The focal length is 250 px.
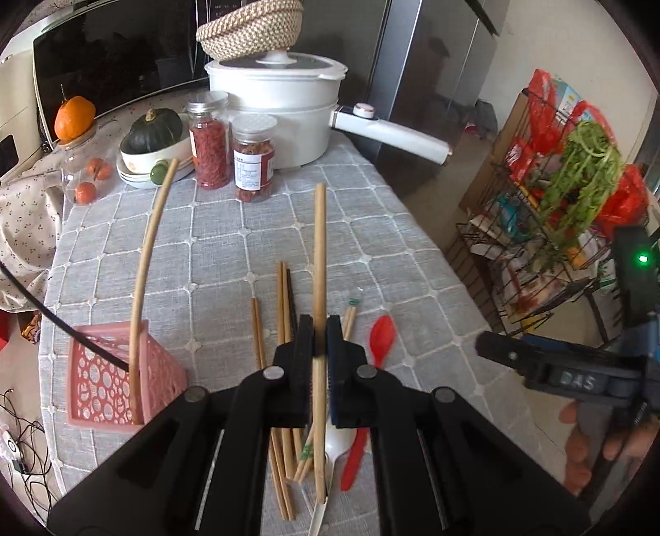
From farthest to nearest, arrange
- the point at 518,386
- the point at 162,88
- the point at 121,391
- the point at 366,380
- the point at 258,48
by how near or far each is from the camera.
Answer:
the point at 162,88 → the point at 258,48 → the point at 518,386 → the point at 121,391 → the point at 366,380

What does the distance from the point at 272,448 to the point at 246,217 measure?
28.0cm

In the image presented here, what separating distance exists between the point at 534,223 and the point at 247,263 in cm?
46.5

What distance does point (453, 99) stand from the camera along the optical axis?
638 millimetres

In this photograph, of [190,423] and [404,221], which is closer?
[190,423]

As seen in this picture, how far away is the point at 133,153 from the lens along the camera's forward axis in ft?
0.966

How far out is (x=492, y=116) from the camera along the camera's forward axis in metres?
1.670

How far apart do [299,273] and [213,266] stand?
10.3cm

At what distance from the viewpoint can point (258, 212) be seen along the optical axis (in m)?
0.344

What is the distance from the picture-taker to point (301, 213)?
0.354 meters

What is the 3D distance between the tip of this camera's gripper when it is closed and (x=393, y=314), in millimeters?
171

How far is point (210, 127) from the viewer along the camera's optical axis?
284 millimetres

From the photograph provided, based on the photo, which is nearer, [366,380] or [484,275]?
[366,380]

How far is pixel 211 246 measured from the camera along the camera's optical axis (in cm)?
29.9

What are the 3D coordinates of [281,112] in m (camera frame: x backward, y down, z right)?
(-0.307, -0.203, -0.051)

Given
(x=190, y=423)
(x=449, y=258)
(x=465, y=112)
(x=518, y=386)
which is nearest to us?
(x=190, y=423)

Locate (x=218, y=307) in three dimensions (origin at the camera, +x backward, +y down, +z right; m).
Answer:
(-0.253, 0.051, -0.107)

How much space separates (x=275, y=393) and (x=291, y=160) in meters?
0.375

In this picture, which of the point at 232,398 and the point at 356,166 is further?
the point at 356,166

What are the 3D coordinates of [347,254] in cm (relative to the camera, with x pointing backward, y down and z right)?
(-32.2, -0.7, 3.6)

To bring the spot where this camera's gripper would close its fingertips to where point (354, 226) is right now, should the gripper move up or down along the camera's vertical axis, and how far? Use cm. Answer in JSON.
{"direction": "up", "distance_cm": 8.1}

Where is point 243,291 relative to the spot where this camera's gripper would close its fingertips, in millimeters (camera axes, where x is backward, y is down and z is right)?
(-139, 0, -82)

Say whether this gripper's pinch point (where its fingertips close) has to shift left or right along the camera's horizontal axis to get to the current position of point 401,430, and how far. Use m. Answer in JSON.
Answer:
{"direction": "right", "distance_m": 0.022}

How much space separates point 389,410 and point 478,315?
0.296 m

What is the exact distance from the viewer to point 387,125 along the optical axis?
35.7cm

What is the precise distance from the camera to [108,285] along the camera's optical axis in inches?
9.26

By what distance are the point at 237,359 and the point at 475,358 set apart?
0.877 ft
